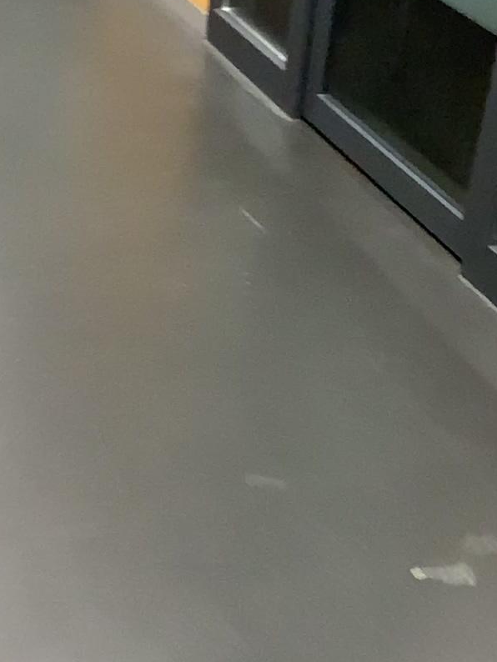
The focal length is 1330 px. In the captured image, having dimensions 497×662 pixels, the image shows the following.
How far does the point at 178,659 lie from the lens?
6.25ft

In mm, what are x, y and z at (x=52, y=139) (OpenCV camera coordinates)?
(-498, -485, 3363)

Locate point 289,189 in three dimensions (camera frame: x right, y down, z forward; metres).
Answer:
(0.10, -0.35, 3.27)

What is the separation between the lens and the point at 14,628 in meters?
1.92

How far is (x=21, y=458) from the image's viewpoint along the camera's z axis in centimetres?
225

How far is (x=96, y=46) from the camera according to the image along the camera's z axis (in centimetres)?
398

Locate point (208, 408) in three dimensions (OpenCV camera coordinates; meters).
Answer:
(-0.07, 0.14, 2.44)

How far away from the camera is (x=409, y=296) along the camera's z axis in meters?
2.86

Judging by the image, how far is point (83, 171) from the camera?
3226 millimetres

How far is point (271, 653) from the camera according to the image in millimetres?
1931

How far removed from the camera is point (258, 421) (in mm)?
2418

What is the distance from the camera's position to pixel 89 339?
259cm
